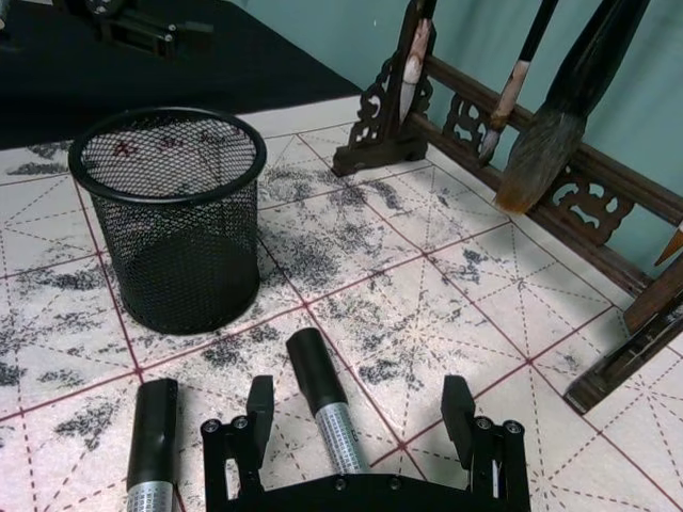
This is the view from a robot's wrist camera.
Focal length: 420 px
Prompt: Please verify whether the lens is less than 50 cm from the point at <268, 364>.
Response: yes

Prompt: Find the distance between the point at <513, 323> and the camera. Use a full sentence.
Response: The point at <513, 323> sits 27.5 cm from the camera.

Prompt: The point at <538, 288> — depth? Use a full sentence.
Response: Along the camera's viewing axis, the point at <538, 288> is 30.2 cm out.

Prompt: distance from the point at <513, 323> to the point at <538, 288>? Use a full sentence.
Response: Taking depth into account, the point at <513, 323> and the point at <538, 288> are 4.5 cm apart.

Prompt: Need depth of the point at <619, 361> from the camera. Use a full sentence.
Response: The camera is separated from the point at <619, 361> by 22.3 cm.

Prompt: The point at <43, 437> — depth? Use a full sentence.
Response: The range from the camera to the point at <43, 437> is 18.9 cm.

